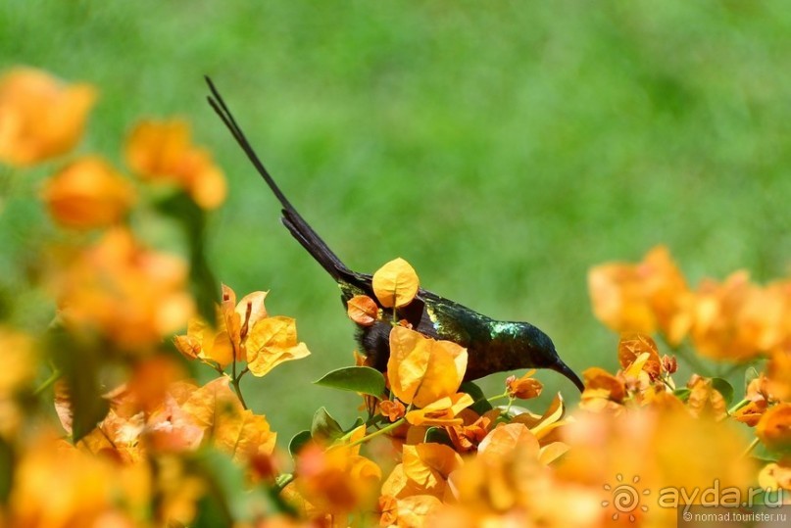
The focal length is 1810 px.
End to end, the orange bougainvillea flower seen at <123, 291> spans about 52 mm.
Measured along its longest side, the green leaf seen at <196, 249> is about 50 mm.
Measured from the camera, the green leaf seen at <196, 249> is 686 mm away.
The distance between the camera and the orange bougainvillea flower seen at <123, 291> comes out to 649 mm.
